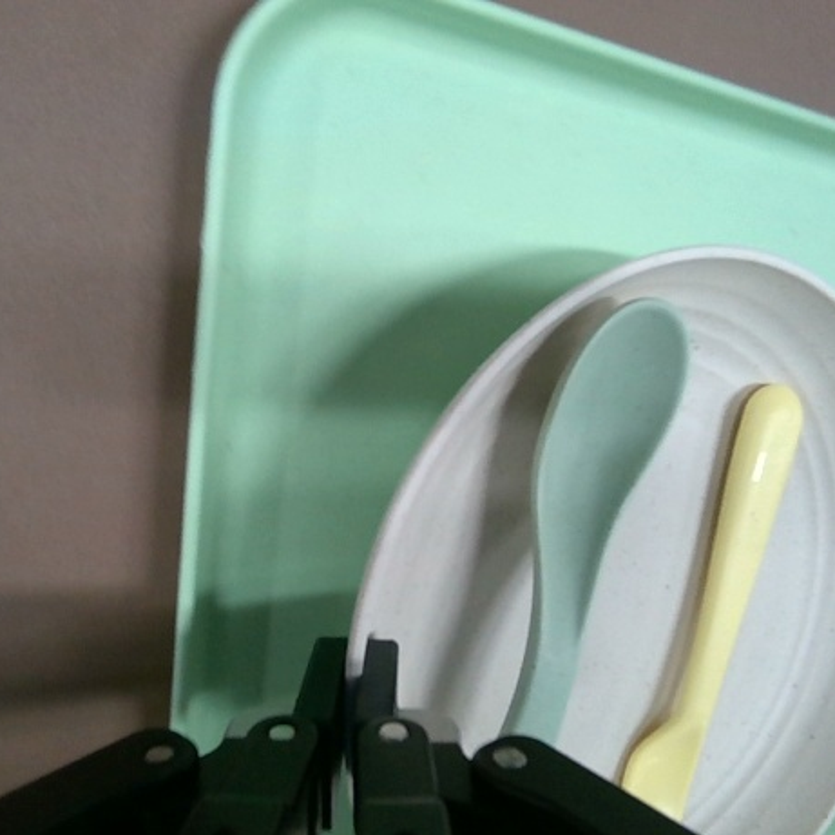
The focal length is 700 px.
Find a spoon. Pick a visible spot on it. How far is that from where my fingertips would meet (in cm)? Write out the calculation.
Where the fingertips would meet: at (354, 707), depth ≈ 16.4 cm
Spoon: at (616, 397), depth ≈ 16.6 cm
Ahead = object depth - fingertip depth = 16.6 - 16.4 = 0.2 cm
Right of the fingertips ≈ 6.2 cm
Down from the fingertips ≈ -7.3 cm
Distance = √(ahead² + right² + down²) = √(0.2² + 6.2² + (-7.3)²) = 9.6 cm
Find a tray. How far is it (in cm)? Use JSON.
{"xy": [431, 163], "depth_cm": 16.5}
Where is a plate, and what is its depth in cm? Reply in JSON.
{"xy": [448, 589], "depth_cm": 17.3}
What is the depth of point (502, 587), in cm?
18.2
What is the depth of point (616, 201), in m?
0.188
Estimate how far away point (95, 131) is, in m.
0.141
